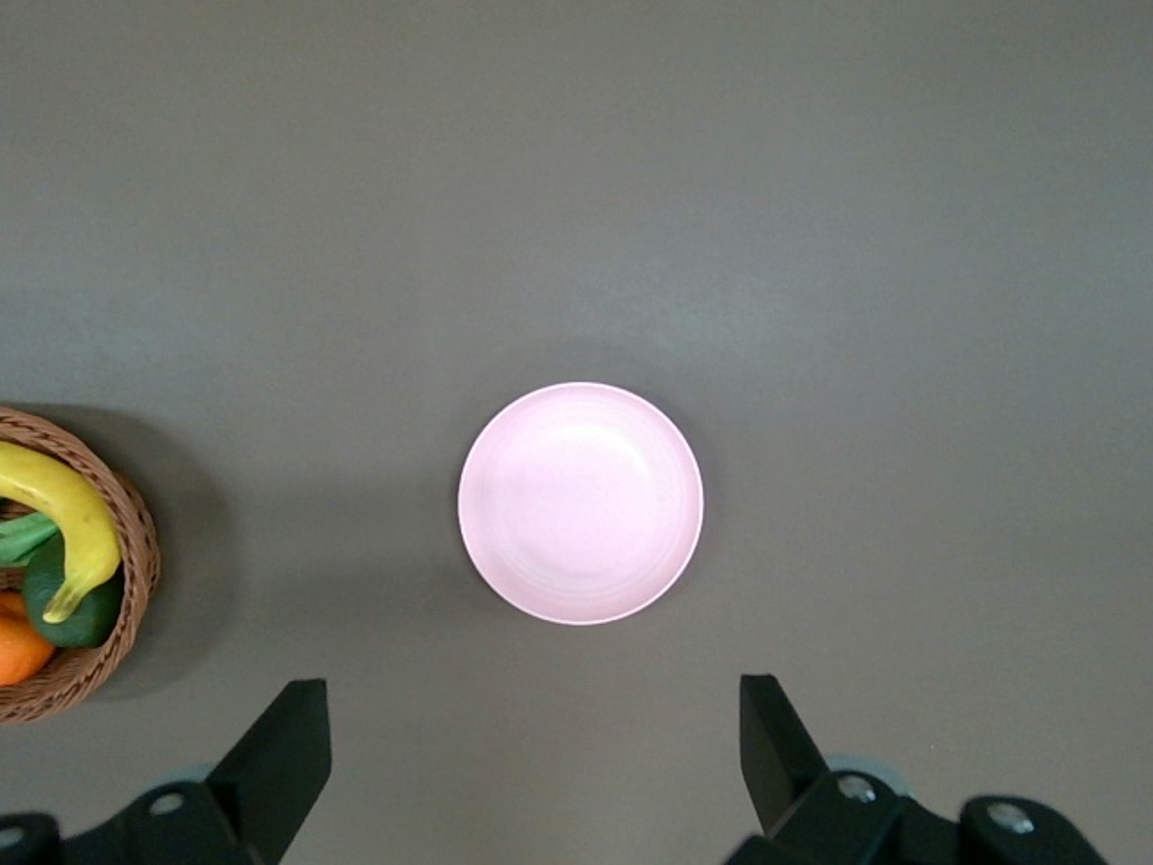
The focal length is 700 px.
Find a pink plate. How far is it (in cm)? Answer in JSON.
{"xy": [582, 496], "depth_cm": 57.9}
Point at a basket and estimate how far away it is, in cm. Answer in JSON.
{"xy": [74, 674], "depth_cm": 53.4}
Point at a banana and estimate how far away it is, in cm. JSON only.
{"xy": [33, 478], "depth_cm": 51.6}
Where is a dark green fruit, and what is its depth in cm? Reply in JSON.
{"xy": [85, 629], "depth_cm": 51.9}
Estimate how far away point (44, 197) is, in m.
0.562
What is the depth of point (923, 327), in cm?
57.5
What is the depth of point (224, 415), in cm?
57.7
